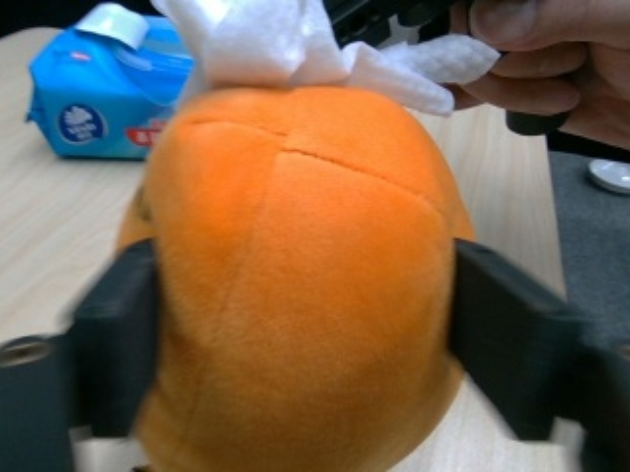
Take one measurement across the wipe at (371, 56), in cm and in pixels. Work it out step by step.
True size ≈ 8.2 cm
Opposite edges: (185, 44), (491, 65)
Size in the image = √((491 − 185)² + (65 − 44)²) = 307 px
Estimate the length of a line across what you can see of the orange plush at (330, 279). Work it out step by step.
True size ≈ 5.6 cm
Opposite edges: (162, 279), (451, 279)
Size in the image = 451 − 162 = 289 px
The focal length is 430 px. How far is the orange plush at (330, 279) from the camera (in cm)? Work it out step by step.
Distance = focal length × true size / size in the image = 430 × 5.6 / 289 = 8.3 cm
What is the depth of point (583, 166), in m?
1.40
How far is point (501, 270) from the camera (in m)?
0.08
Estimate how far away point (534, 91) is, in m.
0.16
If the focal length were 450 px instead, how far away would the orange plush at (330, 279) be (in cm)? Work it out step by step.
Distance = focal length × true size / size in the image = 450 × 5.6 / 289 = 8.7 cm
